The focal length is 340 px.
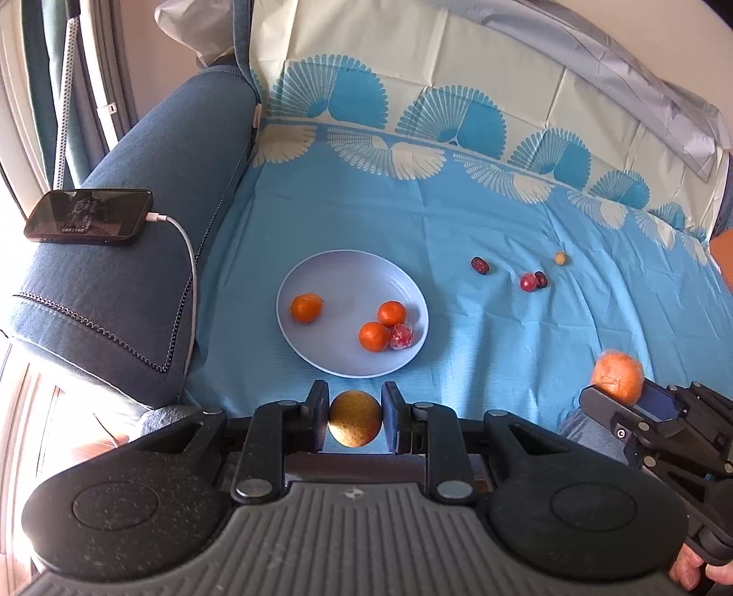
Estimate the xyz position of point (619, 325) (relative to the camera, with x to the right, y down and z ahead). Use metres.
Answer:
(0.495, 0.036, 0.503)

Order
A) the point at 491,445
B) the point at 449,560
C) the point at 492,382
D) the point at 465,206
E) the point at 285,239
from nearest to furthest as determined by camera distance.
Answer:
the point at 449,560, the point at 491,445, the point at 492,382, the point at 285,239, the point at 465,206

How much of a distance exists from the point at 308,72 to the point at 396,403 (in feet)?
2.24

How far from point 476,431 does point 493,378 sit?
35.8 cm

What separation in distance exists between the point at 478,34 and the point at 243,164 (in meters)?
0.56

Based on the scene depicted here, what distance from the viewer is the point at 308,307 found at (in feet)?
1.32

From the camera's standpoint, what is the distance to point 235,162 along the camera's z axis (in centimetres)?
52.7

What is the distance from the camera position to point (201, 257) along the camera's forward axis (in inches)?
16.34

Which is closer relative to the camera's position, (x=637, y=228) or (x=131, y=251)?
(x=131, y=251)

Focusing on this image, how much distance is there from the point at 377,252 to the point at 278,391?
0.26 meters

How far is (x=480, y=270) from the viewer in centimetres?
51.5

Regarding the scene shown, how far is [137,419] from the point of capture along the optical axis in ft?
0.99

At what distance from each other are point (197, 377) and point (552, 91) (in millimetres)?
886

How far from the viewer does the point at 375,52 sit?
54.6 cm

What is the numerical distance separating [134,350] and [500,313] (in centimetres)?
46.5

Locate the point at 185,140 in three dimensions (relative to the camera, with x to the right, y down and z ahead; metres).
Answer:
(-0.240, -0.232, 0.394)

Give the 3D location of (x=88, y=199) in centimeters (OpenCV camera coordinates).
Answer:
(-29.0, -11.6, 27.1)

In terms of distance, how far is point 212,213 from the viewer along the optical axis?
446mm

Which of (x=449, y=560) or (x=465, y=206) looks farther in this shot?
(x=465, y=206)

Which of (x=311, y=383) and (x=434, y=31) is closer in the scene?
(x=311, y=383)

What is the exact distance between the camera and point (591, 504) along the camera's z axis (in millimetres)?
46

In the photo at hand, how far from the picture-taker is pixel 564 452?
2.64 inches

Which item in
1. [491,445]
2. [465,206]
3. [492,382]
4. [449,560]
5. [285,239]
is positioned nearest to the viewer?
[449,560]
